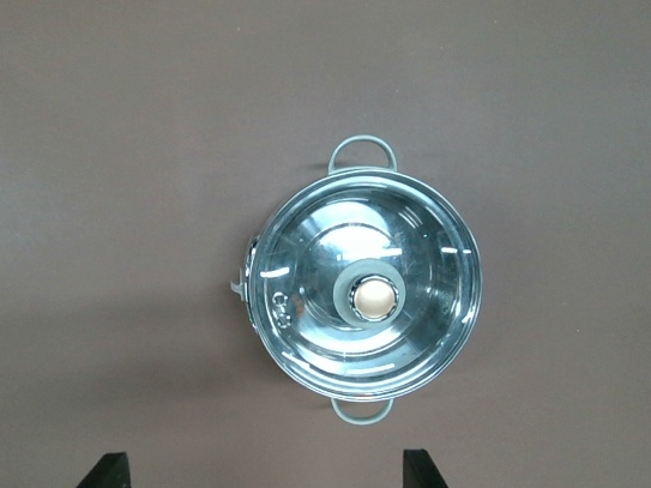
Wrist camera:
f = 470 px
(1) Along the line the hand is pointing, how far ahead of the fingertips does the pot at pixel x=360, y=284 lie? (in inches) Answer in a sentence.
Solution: For the fingertips to be even with the pot at pixel x=360, y=284, the arm must advance 11.1 inches.
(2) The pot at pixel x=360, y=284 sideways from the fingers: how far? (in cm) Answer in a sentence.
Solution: The left-right offset of the pot at pixel x=360, y=284 with respect to the end effector is 7.3 centimeters right.
